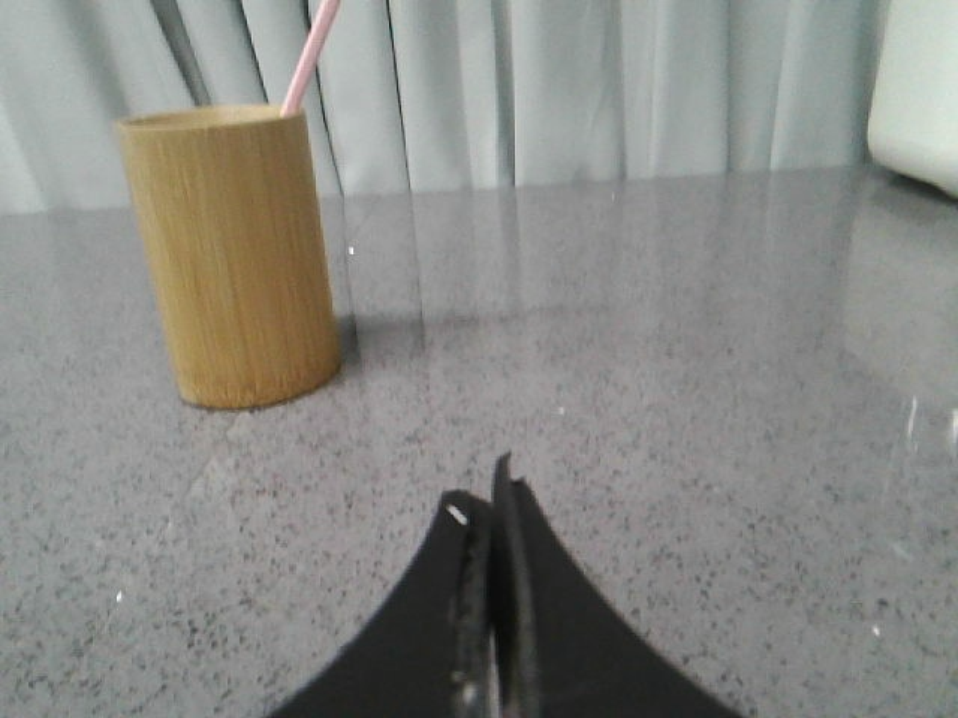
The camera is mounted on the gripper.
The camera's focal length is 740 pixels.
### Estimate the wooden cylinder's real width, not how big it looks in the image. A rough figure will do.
About 8 centimeters across.

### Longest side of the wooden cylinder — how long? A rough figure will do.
Looks like 15 centimeters.

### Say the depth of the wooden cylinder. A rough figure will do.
That's 30 centimeters.

